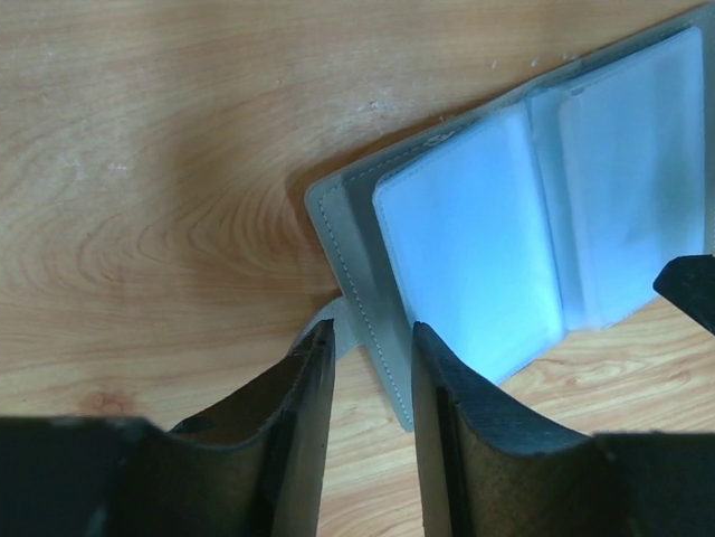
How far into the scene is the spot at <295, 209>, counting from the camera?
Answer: I'd say 0.147 meters.
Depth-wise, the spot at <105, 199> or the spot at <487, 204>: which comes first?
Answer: The spot at <105, 199>.
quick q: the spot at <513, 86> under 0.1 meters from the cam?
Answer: Nope
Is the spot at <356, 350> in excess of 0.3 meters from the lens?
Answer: Nope
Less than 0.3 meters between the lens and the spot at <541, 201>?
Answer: Yep
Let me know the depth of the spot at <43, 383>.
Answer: Its depth is about 0.145 meters.
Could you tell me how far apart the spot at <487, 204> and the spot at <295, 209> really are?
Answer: roughly 0.060 meters
